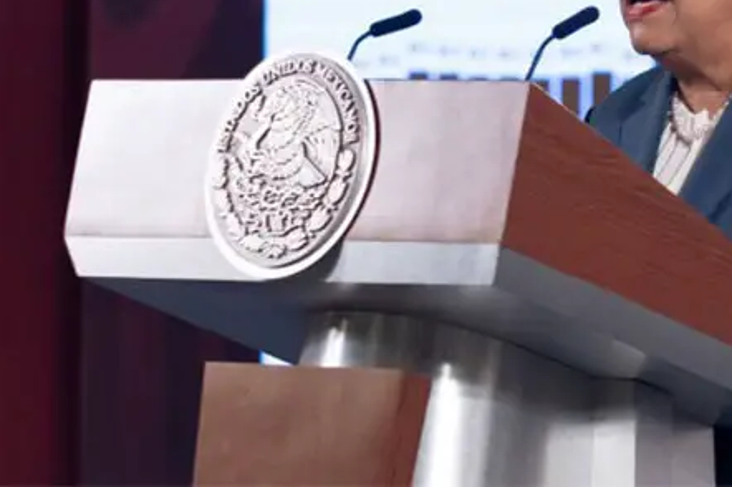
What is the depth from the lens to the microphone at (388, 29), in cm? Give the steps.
Edges: (346, 56), (421, 13)
Real span across the line of sight ~ 7.5 cm
Apparent span = sqrt((421 - 346)**2 + (56 - 13)**2) = 86 px
Focal length ~ 6820 px
Distance from the camera = focal length * real span / apparent span = 6820 * 7.5 / 86 = 594.8 cm
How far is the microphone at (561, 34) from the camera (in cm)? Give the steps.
Edges: (523, 78), (599, 9)
Real span across the line of sight ~ 9.0 cm
Apparent span = sqrt((599 - 523)**2 + (78 - 9)**2) = 103 px
Distance from the camera = focal length * real span / apparent span = 6820 * 9.0 / 103 = 595.9 cm
